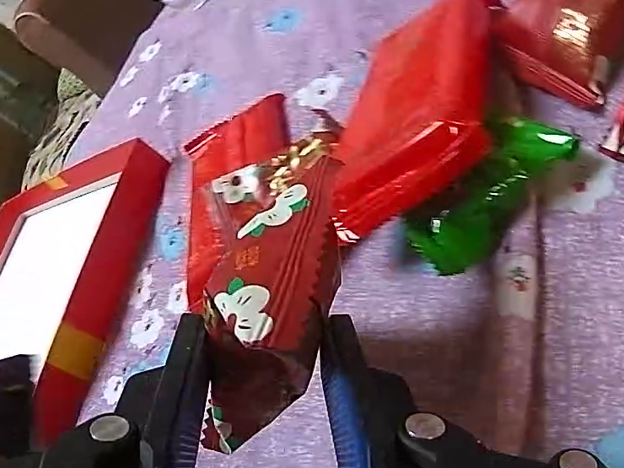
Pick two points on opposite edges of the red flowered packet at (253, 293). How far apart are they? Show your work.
Physical size ≈ 3.0 cm
Opposite edges: (205, 293), (335, 293)
Size in pixels = 335 - 205 = 130 px
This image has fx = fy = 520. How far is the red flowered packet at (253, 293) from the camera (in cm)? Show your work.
Depth = focal length × physical size / size in pixels = 520 × 3.0 / 130 = 12.0 cm
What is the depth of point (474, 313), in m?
0.131
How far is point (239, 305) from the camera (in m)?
0.110
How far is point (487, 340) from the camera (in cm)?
12.4
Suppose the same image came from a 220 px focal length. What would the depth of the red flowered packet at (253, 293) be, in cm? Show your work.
Depth = focal length × physical size / size in pixels = 220 × 3.0 / 130 = 5.1 cm
